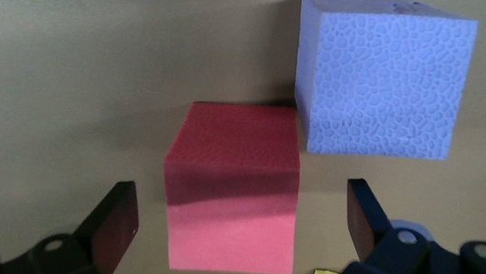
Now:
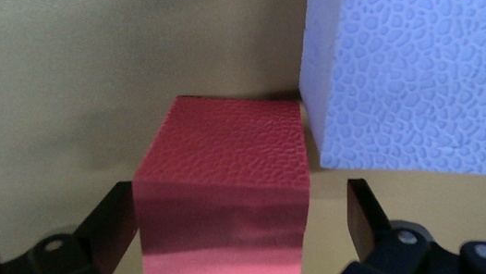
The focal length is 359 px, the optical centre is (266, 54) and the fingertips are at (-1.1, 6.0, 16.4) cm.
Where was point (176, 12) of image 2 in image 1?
[194, 33]
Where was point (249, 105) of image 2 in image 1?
[252, 109]
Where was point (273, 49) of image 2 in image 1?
[273, 62]
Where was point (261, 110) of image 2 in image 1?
[262, 113]
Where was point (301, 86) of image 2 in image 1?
[296, 93]
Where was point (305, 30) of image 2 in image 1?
[298, 47]
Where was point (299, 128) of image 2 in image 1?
[293, 127]
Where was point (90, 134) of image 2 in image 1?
[119, 133]
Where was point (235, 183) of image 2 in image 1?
[242, 165]
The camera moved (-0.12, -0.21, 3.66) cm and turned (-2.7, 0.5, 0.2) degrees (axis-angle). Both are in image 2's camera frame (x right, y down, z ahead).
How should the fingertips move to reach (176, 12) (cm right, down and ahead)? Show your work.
In image 1: (194, 33)
Lens distortion: small
With the camera's turn undone = (194, 33) rotated by (2.7, -0.5, -0.2) degrees = (190, 16)
Parallax in x = 190 − 176 = 14 px
Pixels from centre = 190 − 266 = -76 px
Depth = (focal length × move right − pixels from centre × move ahead) / parallax = (359 × (-0.12) − (-76) × 3.66) / 14 = (-43.08 − (-278.16)) / 14 = 235.08 / 14 = 16.8 cm
Right of the camera = (x − centre x) × depth / focal length = (176 − 266) × 16.8 / 359 = -4.2 cm
Down from the camera = (y − centre y) × depth / focal length = (12 − 54) × 16.8 / 359 = -2.0 cm
From the fingertips = (right, down, depth) − fingertips = (-4.2, -2.0, 16.8) − (-1.1, 6.0, 16.4) = (-3.1, -8.0, 0.4) cm
Between the fingers? no
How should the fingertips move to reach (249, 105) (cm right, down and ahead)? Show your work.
In image 1: (252, 109)
Lens distortion: small
With the camera's turn undone = (252, 109) rotated by (2.7, -0.5, -0.2) degrees = (249, 92)
Parallax in y = 92 − 105 = -13 px
Pixels from centre = 92 − 54 = 38 px
Depth = (focal length × move down − pixels from centre × move ahead) / parallax = (359 × (-0.21) − 38 × 3.66) / (-13) = (-75.39 − 139.08) / (-13) = -214.47 / (-13) = 16.5 cm
Right of the camera = (x − centre x) × depth / focal length = (249 − 266) × 16.5 / 359 = -0.8 cm
Down from the camera = (y − centre y) × depth / focal length = (105 − 54) × 16.5 / 359 = 2.3 cm
From the fingertips = (right, down, depth) − fingertips = (-0.8, 2.3, 16.5) − (-1.1, 6.0, 16.4) = (0.3, -3.7, 0.1) cm
Between the fingers? no
